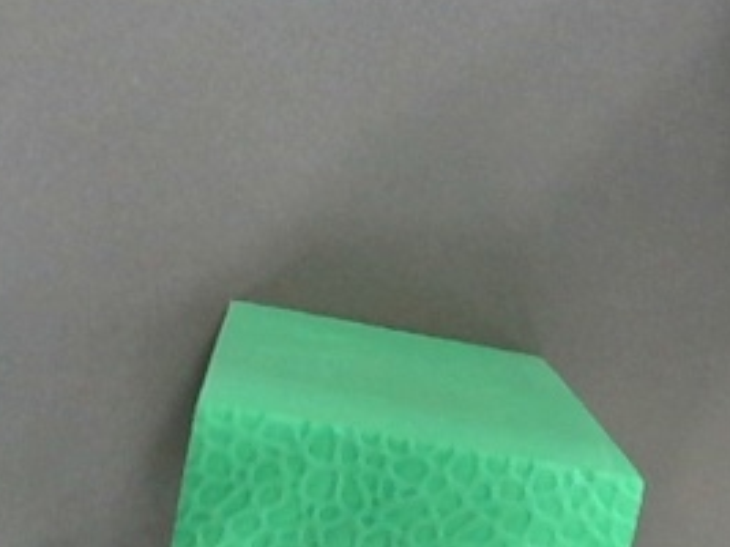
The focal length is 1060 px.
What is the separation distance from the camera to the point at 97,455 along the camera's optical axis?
0.651 feet

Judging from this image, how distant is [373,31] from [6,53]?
0.210 ft

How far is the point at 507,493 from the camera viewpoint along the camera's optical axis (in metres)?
0.139

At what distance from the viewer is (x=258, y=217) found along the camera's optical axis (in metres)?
0.192

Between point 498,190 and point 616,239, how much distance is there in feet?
0.079

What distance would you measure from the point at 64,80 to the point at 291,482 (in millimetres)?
89

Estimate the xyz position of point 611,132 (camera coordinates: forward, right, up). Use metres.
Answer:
(0.192, 0.045, 0.026)

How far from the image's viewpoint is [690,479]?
0.206 metres

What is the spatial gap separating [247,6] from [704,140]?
87mm

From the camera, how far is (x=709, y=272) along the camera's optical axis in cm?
19.8

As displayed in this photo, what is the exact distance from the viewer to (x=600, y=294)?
0.198 meters

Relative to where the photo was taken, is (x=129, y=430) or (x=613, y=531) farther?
(x=129, y=430)

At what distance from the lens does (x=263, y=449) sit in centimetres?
13.7

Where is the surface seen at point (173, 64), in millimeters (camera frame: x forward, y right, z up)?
(186, -34, 37)

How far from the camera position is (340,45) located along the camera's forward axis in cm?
18.7

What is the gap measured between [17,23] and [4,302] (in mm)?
50

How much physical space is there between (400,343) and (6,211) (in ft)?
0.242

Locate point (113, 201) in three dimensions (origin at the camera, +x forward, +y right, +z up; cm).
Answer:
(19.0, -4.5, 1.3)

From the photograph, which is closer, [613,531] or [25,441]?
[613,531]

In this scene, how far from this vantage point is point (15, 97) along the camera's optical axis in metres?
0.186

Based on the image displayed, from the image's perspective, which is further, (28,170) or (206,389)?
(28,170)
